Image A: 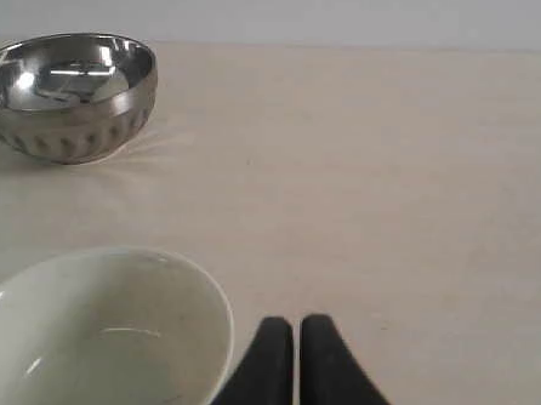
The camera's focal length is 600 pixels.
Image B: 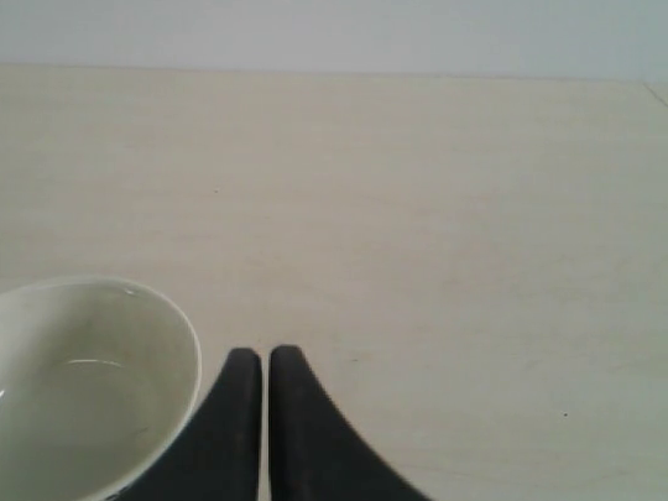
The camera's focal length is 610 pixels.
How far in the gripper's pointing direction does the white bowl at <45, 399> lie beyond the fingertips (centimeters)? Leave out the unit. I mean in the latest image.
15.9
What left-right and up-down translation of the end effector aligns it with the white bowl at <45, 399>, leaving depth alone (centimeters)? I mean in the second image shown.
left by 11.1, then down by 11.6
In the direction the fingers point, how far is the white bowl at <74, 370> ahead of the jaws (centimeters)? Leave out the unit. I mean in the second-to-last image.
15.7
